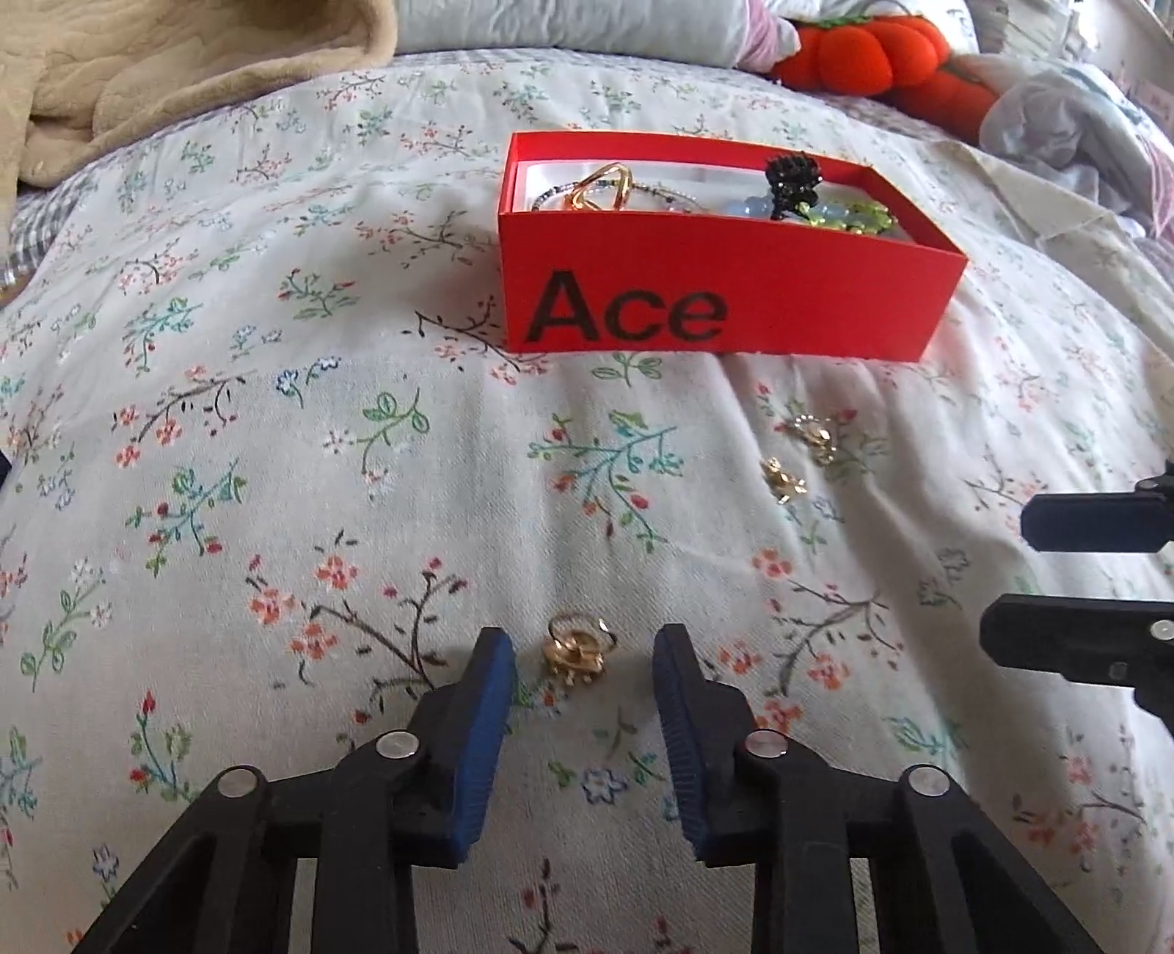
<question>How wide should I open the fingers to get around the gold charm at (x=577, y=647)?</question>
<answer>1.4 cm.</answer>
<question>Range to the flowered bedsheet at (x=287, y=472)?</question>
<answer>14.4 cm.</answer>
